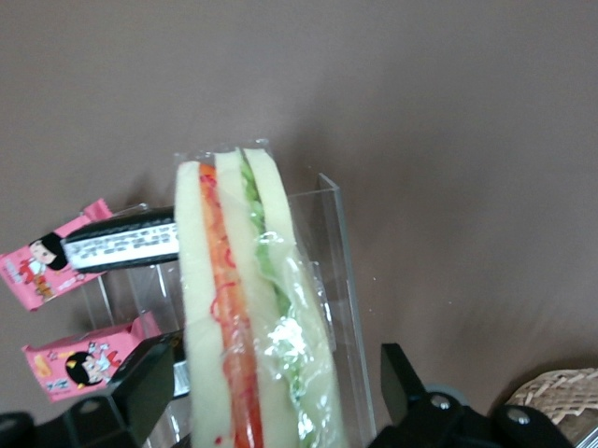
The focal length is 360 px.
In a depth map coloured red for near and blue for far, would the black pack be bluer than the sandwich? yes
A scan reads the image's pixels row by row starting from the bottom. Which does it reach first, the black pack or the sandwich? the sandwich
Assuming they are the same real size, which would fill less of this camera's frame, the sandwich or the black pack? the black pack
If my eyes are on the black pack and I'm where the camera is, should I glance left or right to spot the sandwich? right
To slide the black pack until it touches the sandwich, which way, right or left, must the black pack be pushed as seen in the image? right
